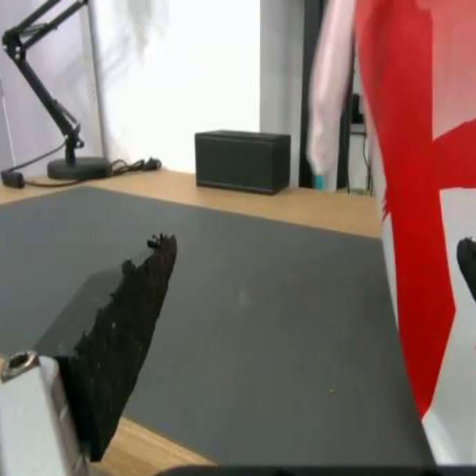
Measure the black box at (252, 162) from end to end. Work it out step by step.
Actual span ≈ 22.3 cm
Endpoints: (196, 158), (290, 165)
Span in pixels = √((290 − 196)² + (165 − 158)²) = 94 px
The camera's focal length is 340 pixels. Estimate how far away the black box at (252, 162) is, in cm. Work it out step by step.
Distance = focal length × actual span ÷ span in pixels = 340 × 22.3 ÷ 94 = 80.7 cm
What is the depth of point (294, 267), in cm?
44.7
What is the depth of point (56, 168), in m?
0.830
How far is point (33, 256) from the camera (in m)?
0.449
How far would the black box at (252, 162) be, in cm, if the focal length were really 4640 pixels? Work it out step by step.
Distance = focal length × actual span ÷ span in pixels = 4640 × 22.3 ÷ 94 = 1100.8 cm
